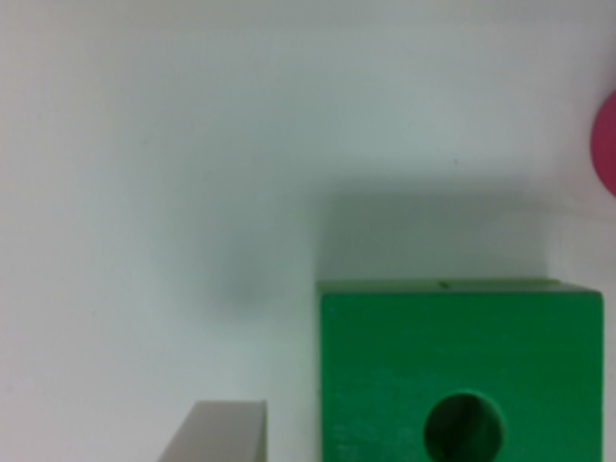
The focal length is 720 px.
the camera and the surface at (110, 437) less than 13 cm apart? no
the camera and the surface at (200, 264) less than 30 cm apart? yes
the camera and the surface at (219, 219) less than 41 cm apart? yes
the camera and the surface at (129, 266) less than 10 cm apart? no
the camera and the surface at (465, 53) less than 10 cm apart? no
the camera and the surface at (266, 209) less than 40 cm apart? yes
Depth of the surface at (48, 79) from the viewer? roughly 17.7 cm
For the log: distance between the surface at (48, 79) and the surface at (129, 266)? roughly 5.0 cm
